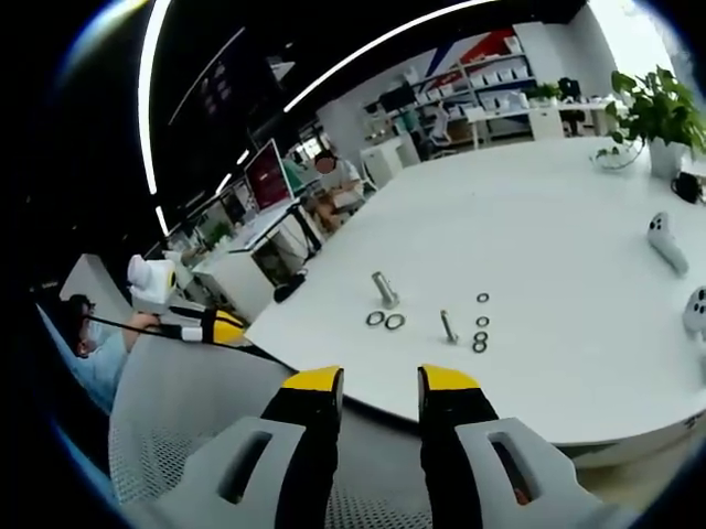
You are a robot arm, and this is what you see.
<question>what is distance of the spot at pixel column 404, row 151 to the camera
(Unit: m) Return JSON.</question>
<answer>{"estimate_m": 4.06}</answer>
<question>Is the spot at pixel column 560, row 196 nearer to the point the photo was taken from than the spot at pixel column 404, row 116? Return JSON.</question>
<answer>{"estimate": true}</answer>
<question>distance from camera to the spot at pixel column 438, row 195 (m)? Return JSON.</question>
<answer>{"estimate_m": 0.73}</answer>
<question>Work out how far the spot at pixel column 353, row 208 is from the camera's viewpoint. (Unit: m) Return JSON.</question>
<answer>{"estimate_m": 2.81}</answer>
<question>Estimate depth: the spot at pixel column 487, row 128. (Unit: m) Return JSON.</question>
<answer>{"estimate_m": 4.00}</answer>
<question>Depth reading at the spot at pixel column 367, row 268 (m)? Return JSON.</question>
<answer>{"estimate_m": 0.56}</answer>
<question>Estimate the true distance between the spot at pixel column 438, row 195 and the spot at pixel column 404, row 116. (Unit: m) Return JSON.</question>
<answer>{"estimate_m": 4.15}</answer>
